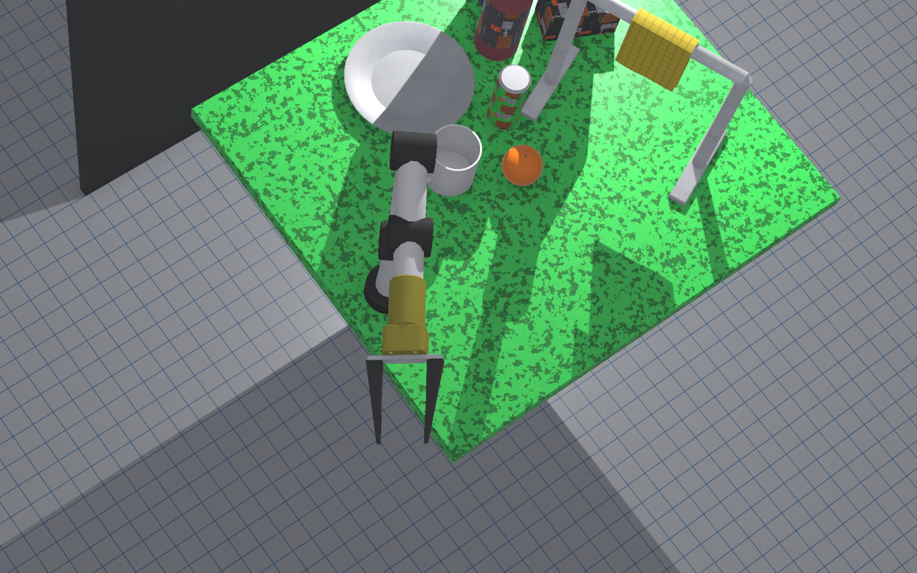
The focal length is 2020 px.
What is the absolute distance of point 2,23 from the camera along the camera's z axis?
169.62 inches

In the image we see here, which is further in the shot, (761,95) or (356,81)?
(761,95)

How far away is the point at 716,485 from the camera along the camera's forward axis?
411.6 centimetres

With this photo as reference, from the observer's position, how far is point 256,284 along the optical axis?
415.1 cm

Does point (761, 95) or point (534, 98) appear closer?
point (534, 98)

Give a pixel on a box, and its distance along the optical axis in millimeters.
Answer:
[588,24], 3376 millimeters

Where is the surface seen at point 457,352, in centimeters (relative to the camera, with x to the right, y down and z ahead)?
(-0.2, 10.2, 315.3)

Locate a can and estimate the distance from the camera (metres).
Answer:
(509, 97), 3.212 metres

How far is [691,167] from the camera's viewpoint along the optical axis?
3.327 m

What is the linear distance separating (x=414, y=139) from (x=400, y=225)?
0.420 feet

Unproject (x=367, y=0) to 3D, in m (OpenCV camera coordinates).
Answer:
(-0.193, -0.606, 4.271)

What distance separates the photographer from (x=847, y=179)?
4444 mm

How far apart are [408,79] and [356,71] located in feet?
0.289

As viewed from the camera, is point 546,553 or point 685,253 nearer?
point 685,253

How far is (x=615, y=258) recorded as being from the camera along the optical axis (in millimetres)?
3255

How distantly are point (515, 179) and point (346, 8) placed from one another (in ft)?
3.682

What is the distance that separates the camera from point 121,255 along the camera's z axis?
413.6 cm

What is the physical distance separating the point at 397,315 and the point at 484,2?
0.689 m

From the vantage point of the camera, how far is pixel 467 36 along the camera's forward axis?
3.381 metres
